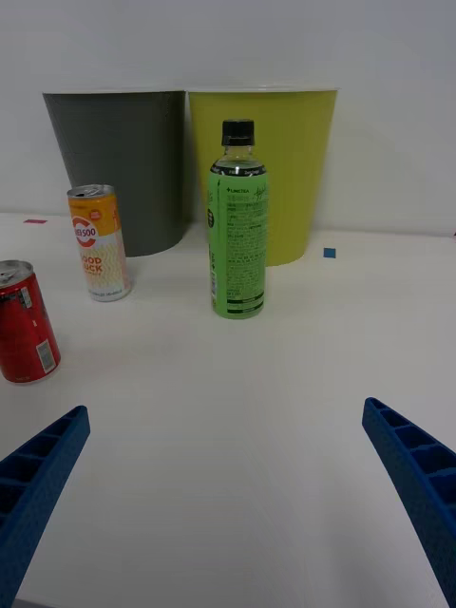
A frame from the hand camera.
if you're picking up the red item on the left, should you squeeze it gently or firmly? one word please gently
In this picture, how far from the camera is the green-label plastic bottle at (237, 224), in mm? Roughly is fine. ~370 mm
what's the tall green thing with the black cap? it's a plastic drink bottle with a green label.
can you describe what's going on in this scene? a few drinks are standing on a white surface, with two bins side by side behind them near a pale wall. the blue fingers of a gripper poke in from the lower left and right, and they aren't holding anything.
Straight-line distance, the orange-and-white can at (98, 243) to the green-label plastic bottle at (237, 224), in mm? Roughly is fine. ~168 mm
